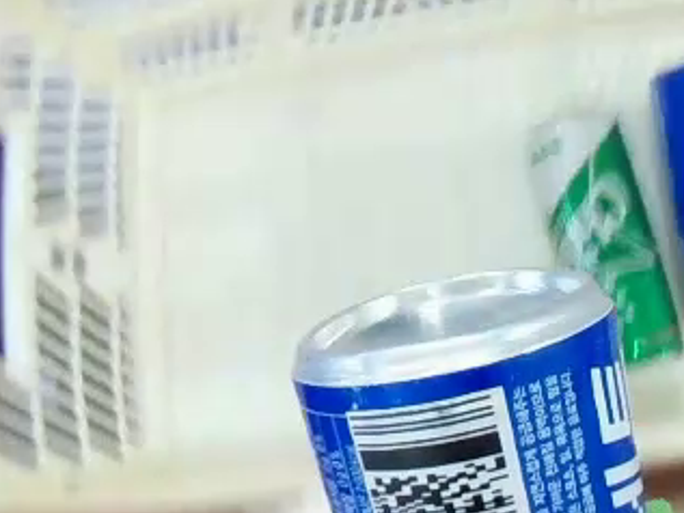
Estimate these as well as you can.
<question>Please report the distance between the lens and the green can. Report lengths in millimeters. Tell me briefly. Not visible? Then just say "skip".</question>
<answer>Somewhere near 360 mm.</answer>
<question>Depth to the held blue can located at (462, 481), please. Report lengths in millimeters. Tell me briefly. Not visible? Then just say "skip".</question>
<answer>Roughly 98 mm from the viewpoint.</answer>
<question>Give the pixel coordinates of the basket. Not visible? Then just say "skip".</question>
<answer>(221, 113)</answer>
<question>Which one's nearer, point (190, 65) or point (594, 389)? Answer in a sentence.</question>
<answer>That's point (594, 389).</answer>
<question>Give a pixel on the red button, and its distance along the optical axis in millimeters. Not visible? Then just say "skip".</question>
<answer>skip</answer>
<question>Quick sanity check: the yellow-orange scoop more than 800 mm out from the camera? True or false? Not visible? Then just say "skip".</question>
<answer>skip</answer>
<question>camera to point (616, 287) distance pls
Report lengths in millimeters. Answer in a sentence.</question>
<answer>I'd estimate 355 mm.</answer>
